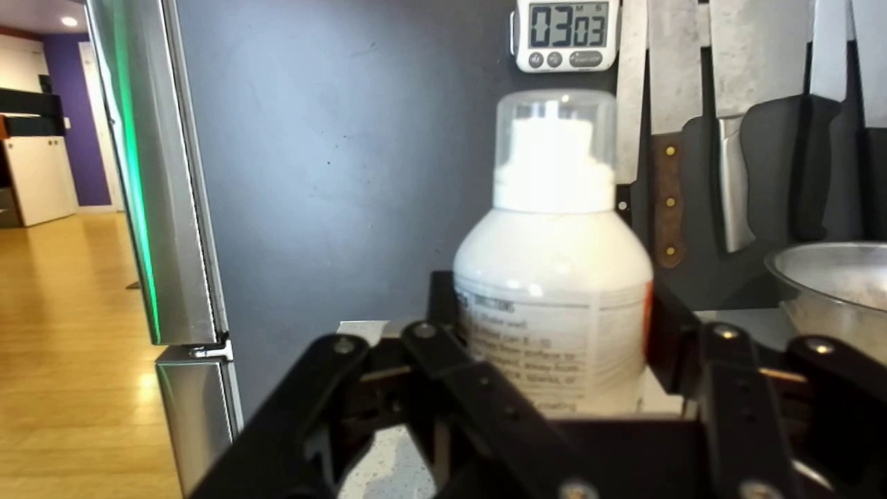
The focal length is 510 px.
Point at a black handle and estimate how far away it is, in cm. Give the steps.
Location: (811, 161)
Edges: (792, 166), (830, 170)
Size in the image = √((830 − 792)² + (170 − 166)²) = 38 px
Actual size ≈ 3.1 cm
Distance = focal length × actual size / size in the image = 510 × 3.1 / 38 = 41.6 cm
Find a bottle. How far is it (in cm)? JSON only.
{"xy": [552, 269], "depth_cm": 12.3}
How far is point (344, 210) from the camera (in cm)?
46.0
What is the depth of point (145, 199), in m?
0.470
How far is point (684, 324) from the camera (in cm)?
13.1
